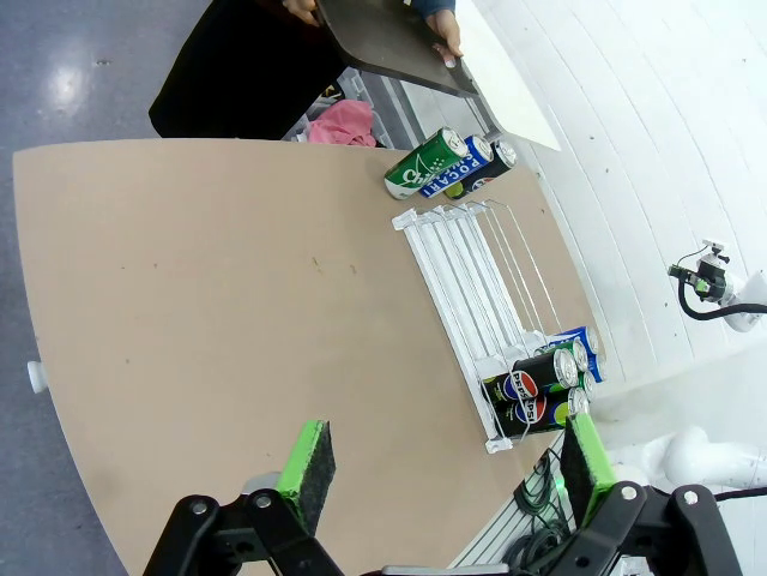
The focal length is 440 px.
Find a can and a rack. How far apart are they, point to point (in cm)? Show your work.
Can: at (446, 149), depth ≈ 56.2 cm
Rack: at (470, 246), depth ≈ 74.7 cm
Difference in the image plane ≈ 13.1 cm
Depth difference = 74.7 - 56.2 = 18.5 cm
Distance = √(difference in the image plane² + depth difference²) = √(13.1² + 18.5²) = 22.7 cm
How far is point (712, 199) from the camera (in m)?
1.514
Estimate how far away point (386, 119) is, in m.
2.318
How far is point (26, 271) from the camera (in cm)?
28.0
